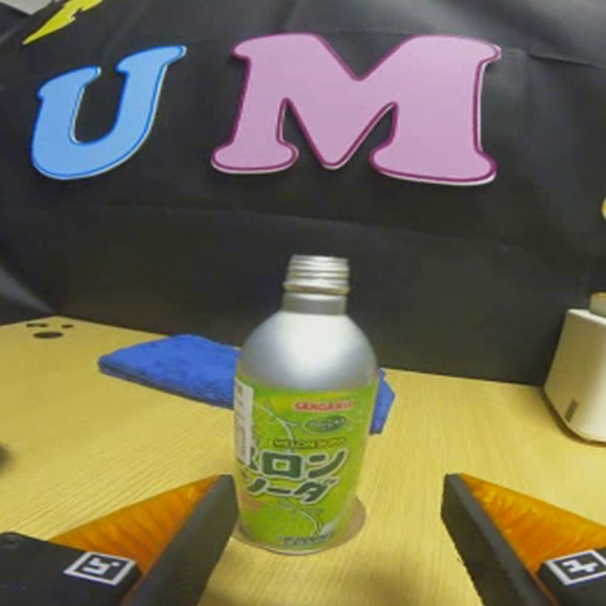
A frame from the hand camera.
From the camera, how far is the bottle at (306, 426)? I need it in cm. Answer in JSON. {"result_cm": 17.9}
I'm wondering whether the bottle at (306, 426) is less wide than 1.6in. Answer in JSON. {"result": false}
